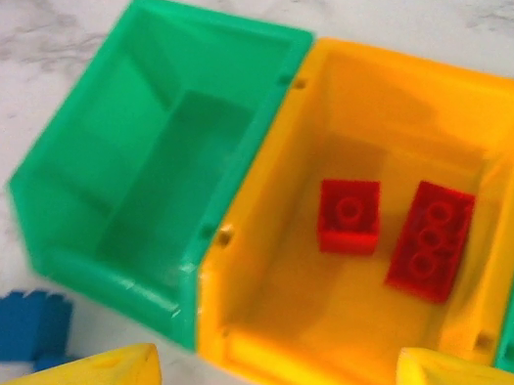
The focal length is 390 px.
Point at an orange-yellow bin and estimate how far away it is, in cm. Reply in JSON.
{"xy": [303, 320], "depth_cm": 23.0}
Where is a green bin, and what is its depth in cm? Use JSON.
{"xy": [126, 184], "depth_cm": 27.5}
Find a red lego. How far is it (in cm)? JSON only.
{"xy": [431, 242], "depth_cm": 21.5}
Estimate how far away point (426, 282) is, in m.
0.208
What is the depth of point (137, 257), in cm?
26.1
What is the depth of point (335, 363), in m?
0.220
